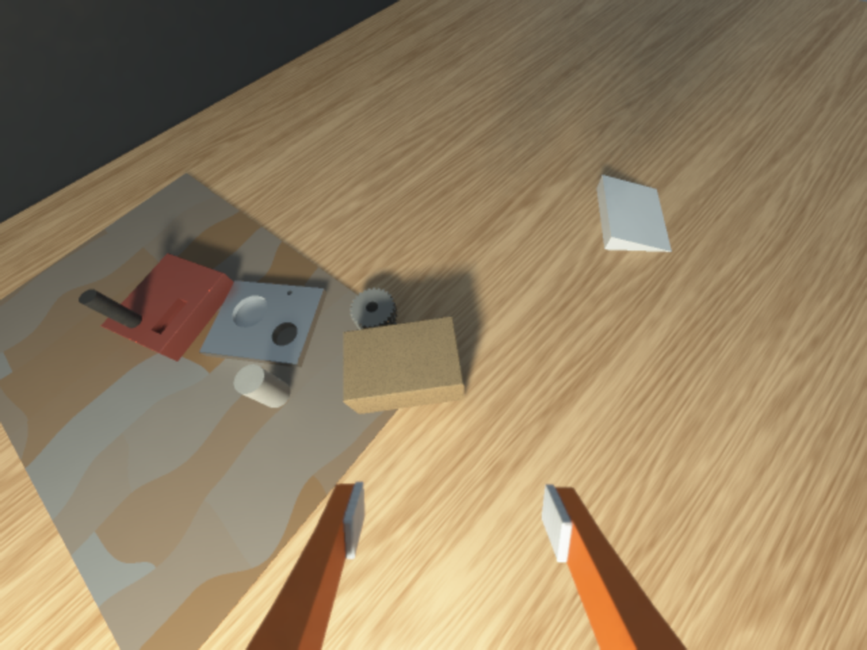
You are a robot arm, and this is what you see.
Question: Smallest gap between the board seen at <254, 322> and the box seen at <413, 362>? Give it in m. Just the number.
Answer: 0.048

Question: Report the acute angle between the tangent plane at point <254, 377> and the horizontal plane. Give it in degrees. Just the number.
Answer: 0

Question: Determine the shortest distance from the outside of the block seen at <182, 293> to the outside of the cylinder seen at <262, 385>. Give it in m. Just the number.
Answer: 0.097

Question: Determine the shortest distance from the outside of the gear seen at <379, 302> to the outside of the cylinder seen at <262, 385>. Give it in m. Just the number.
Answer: 0.078

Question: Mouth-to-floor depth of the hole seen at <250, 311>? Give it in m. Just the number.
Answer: 0.005

